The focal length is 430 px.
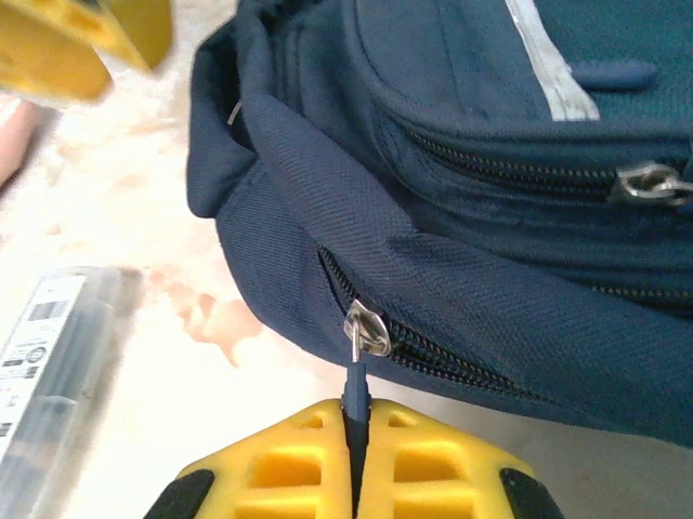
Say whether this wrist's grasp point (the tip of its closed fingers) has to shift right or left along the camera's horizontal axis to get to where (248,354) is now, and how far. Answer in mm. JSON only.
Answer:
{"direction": "left", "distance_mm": 40}

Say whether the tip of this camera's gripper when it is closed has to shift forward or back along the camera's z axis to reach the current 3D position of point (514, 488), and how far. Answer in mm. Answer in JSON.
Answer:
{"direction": "back", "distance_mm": 35}

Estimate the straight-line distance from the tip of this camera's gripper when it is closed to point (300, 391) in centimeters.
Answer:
6.8

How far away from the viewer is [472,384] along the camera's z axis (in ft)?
0.31

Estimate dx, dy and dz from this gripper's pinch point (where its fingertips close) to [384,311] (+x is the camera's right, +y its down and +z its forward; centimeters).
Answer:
(0.8, -2.5, 0.2)

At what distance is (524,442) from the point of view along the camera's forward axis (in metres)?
0.13

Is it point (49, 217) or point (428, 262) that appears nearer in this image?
point (428, 262)

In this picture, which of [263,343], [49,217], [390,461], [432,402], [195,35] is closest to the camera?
[390,461]

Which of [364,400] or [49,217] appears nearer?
[364,400]

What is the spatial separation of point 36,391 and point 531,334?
179mm

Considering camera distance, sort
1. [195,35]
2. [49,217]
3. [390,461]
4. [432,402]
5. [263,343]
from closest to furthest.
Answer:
[390,461] → [432,402] → [263,343] → [49,217] → [195,35]

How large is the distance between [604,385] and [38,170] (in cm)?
36.5

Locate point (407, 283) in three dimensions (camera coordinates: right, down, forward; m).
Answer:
(0.013, 0.004, 0.088)

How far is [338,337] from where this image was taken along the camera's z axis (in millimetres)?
113

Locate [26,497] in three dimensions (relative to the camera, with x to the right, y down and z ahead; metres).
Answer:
(-0.113, 0.083, 0.150)

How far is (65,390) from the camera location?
16.7 cm

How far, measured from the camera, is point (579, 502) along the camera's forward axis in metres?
0.12

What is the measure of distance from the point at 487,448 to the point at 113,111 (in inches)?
14.48

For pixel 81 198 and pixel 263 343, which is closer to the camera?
pixel 263 343

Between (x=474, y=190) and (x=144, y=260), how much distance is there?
7.14 inches

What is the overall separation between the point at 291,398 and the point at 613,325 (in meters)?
0.11

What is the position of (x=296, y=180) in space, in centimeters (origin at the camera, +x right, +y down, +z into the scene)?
(-1.2, -2.0, 10.0)

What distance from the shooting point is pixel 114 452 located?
0.526 feet

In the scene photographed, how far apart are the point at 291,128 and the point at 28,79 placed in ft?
0.39

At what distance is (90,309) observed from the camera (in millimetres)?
187

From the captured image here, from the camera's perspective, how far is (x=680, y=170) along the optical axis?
81 millimetres

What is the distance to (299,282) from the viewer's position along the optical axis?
12.5 centimetres
